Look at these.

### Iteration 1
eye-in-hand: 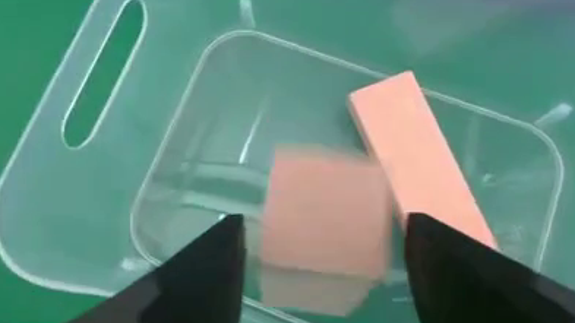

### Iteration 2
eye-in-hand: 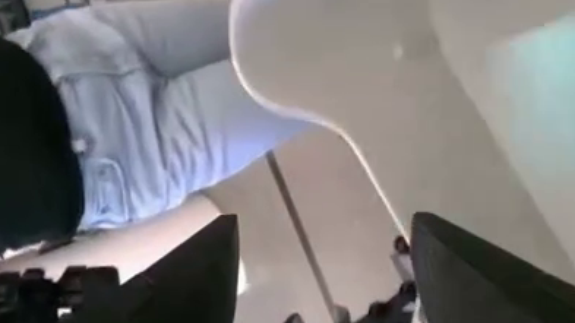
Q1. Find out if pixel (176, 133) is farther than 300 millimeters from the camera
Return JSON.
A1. {"result": true}

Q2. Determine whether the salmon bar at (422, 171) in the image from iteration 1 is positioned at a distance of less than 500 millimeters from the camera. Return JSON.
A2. {"result": true}

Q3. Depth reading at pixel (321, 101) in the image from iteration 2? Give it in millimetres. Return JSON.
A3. {"result_mm": 146}

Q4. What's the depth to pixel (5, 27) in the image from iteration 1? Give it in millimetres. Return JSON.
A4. {"result_mm": 236}

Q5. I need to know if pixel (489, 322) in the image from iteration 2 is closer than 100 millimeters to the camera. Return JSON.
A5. {"result": true}

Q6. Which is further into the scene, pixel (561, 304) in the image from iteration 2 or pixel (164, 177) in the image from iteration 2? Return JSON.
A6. {"result": "pixel (164, 177) in the image from iteration 2"}

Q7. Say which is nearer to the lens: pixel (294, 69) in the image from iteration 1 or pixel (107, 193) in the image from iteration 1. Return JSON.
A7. {"result": "pixel (107, 193) in the image from iteration 1"}

